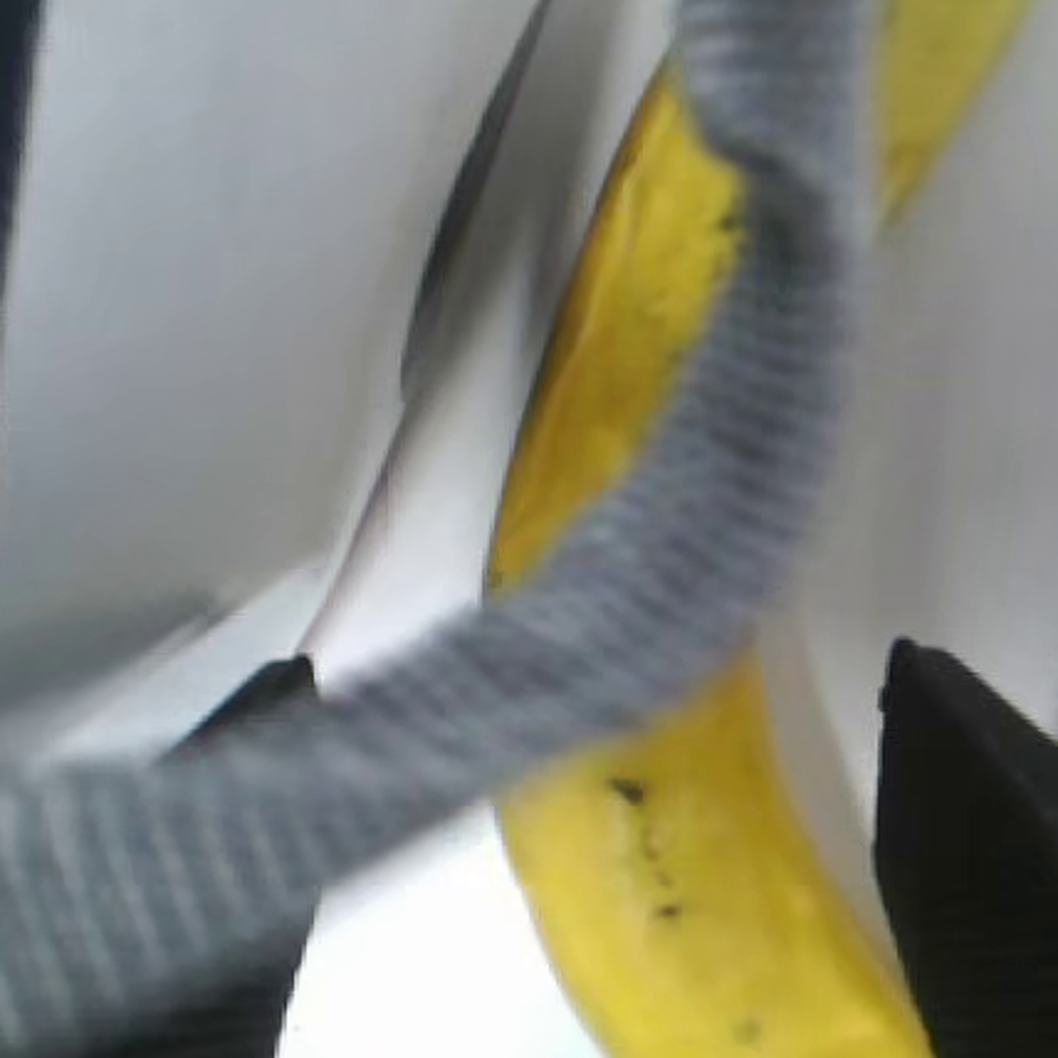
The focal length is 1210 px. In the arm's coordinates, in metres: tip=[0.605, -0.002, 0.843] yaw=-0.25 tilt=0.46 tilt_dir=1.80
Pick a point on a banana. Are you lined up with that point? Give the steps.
Banana: at (676, 925)
Where the gripper would land: (676, 647)
Gap right in the image ≈ 0.004 m
Gap up in the image ≈ -0.029 m
Image right, in the arm's axes = (cos(yaw), sin(yaw)) = (cos(-0.25), sin(-0.25)) = (0.969, -0.247)
Image up, in the arm's axes = (-sin(yaw), cos(yaw)) = (0.247, 0.969)
Move = gap right · image right + gap up · image up = 0.004 · (0.969, -0.247) + (-0.029) · (0.247, 0.969) = (-0.003, -0.029) m
New position = tip + move = (0.605, -0.002) + (-0.003, -0.029) = (0.602, -0.031) m
Length of the move = √((-0.003)² + (-0.029)²) = 0.029 m
Lined up (within 0.02 m)? 0.029 ≥ 0.02, so no
